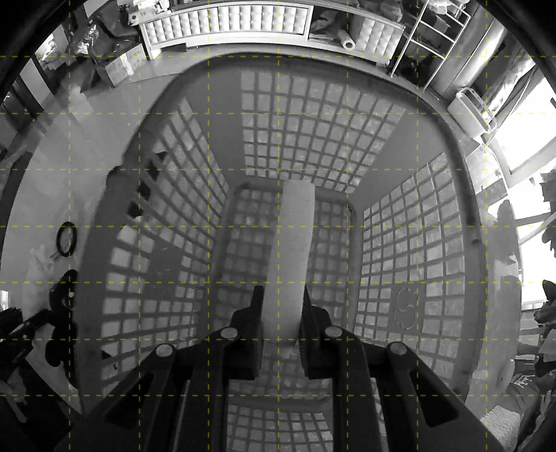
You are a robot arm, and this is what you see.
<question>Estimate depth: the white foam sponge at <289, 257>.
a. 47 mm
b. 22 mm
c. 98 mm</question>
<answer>c</answer>
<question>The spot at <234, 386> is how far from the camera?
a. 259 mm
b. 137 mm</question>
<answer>b</answer>
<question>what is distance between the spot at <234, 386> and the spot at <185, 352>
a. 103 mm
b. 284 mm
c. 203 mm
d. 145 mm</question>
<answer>a</answer>
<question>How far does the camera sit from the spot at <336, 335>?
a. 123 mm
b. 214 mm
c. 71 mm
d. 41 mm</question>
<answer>c</answer>
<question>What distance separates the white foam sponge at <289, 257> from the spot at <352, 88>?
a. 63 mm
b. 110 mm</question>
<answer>b</answer>
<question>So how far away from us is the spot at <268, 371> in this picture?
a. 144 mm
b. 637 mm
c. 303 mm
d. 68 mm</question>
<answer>a</answer>
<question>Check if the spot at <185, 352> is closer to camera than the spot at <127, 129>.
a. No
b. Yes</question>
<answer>b</answer>
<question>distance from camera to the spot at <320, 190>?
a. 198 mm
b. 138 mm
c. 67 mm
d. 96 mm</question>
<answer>a</answer>
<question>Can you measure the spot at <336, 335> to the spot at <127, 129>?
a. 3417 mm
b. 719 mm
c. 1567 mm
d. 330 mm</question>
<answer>d</answer>
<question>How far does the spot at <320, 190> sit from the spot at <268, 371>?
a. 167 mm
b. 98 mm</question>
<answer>a</answer>
